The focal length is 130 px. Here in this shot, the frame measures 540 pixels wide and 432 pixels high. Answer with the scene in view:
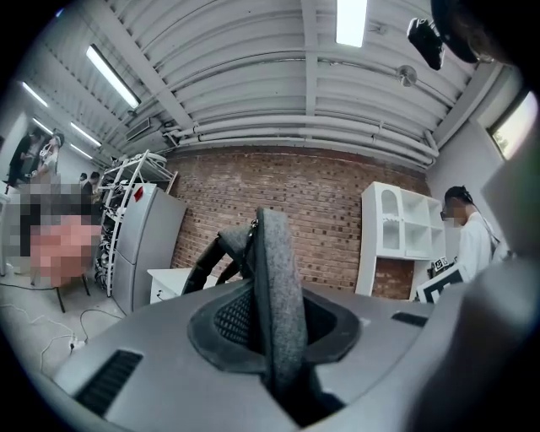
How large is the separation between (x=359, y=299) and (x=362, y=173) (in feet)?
5.768

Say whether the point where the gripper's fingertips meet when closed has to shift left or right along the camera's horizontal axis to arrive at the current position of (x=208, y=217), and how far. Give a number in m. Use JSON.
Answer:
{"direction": "left", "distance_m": 0.754}

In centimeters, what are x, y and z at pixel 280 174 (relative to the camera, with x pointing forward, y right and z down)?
(149.8, 14.5, -50.0)

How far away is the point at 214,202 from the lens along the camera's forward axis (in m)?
1.553

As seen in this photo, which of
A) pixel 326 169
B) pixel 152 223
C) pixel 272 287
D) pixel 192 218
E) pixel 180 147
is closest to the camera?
pixel 272 287

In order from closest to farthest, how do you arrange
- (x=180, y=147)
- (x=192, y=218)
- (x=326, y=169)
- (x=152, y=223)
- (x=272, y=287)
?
(x=272, y=287)
(x=152, y=223)
(x=326, y=169)
(x=192, y=218)
(x=180, y=147)

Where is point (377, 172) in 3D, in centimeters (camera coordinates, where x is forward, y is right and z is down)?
(127.9, 137.9, -54.4)

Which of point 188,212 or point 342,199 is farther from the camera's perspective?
point 188,212

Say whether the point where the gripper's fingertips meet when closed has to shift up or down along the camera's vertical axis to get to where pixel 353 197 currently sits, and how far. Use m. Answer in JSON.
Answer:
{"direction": "up", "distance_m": 0.259}

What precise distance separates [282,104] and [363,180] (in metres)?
1.411

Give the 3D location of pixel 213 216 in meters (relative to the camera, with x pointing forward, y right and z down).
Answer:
(1.499, -0.685, 0.012)

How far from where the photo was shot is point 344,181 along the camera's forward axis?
1327 mm

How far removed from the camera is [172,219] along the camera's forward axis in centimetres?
134.4

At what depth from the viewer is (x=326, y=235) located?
1207mm

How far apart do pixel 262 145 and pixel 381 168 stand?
1657 millimetres

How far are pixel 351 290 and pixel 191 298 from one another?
1445 millimetres

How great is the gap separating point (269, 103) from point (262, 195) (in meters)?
1.260

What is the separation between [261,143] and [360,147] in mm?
1318

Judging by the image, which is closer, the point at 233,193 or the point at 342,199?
the point at 342,199

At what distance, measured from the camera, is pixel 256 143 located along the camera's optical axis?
1712 millimetres

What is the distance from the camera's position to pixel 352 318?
4.5 centimetres

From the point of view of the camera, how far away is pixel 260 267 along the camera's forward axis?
3.53 inches

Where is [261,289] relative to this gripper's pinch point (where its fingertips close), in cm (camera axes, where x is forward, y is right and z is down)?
(-2.7, -1.3, -0.1)

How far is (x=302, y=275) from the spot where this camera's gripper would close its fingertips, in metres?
1.201

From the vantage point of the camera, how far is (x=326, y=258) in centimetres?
114.4

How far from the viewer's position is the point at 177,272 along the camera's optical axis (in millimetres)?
1048
